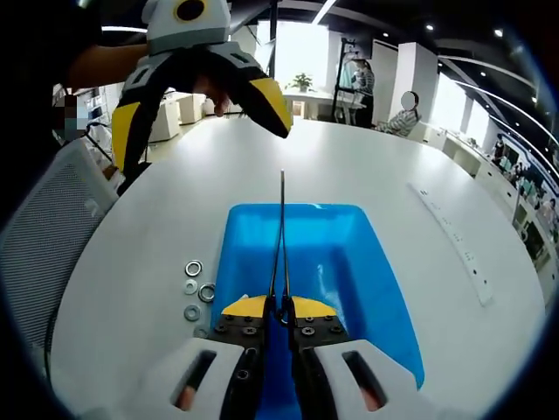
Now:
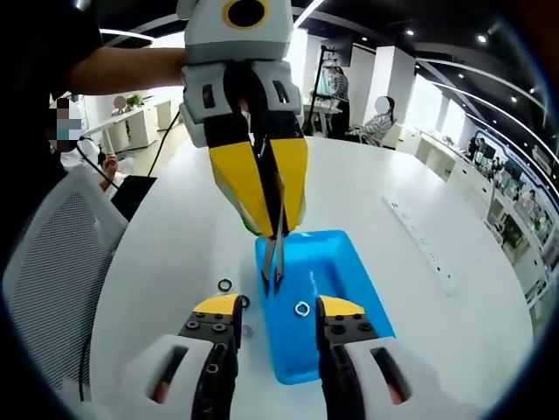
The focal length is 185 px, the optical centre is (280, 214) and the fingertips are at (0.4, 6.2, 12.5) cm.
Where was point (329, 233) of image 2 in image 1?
[344, 208]
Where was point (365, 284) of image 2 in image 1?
[384, 276]
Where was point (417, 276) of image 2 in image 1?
[450, 276]
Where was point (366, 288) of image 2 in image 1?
[385, 280]
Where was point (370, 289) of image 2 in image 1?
[391, 281]
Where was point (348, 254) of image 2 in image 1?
[365, 236]
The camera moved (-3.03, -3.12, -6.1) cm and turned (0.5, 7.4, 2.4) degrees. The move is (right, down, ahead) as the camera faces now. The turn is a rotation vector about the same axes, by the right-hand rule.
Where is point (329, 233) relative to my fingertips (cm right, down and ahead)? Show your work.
Same point in image 1: (344, 208)
Lens distortion: small
Without the rotation = (344, 208) rotated by (-0.5, -7.4, -2.4) degrees = (318, 208)
Shift in y = 208 − 233 = -25 px
Pixels from centre = 208 − 214 = -6 px
Depth = (focal length × move down − pixels from centre × move ahead) ÷ shift = (185 × (-3.12) − (-6) × (-6.1)) ÷ (-25) = (-577.2 − 36.6) ÷ (-25) = -613.8 ÷ (-25) = 24.6 cm
Right of the camera ≈ 6.7 cm
Down from the camera ≈ 2.6 cm
Offset = (right, down, depth) − fingertips = (6.7, 2.6, 24.6) − (0.4, 6.2, 12.5) = (6.3, -3.6, 12.1) cm
Would closing now pinch that exact spot? no
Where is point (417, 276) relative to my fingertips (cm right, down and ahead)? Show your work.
Same point in image 1: (450, 276)
Lens distortion: noticeable, but triangulation still works here
Without the rotation = (450, 276) rotated by (-0.5, -7.4, -2.4) degrees = (413, 265)
Shift in y = 265 − 276 = -11 px
Pixels from centre = 265 − 214 = 51 px
Depth = (focal length × move down − pixels from centre × move ahead) ÷ shift = (185 × (-3.12) − 51 × (-6.1)) ÷ (-11) = (-577.2 − (-311.1)) ÷ (-11) = -266.1 ÷ (-11) = 24.2 cm
Right of the camera ≈ 23.5 cm
Down from the camera ≈ 10.7 cm
Offset = (right, down, depth) − fingertips = (23.5, 10.7, 24.2) − (0.4, 6.2, 12.5) = (23.1, 4.5, 11.7) cm
Would closing now pinch that exact spot? no
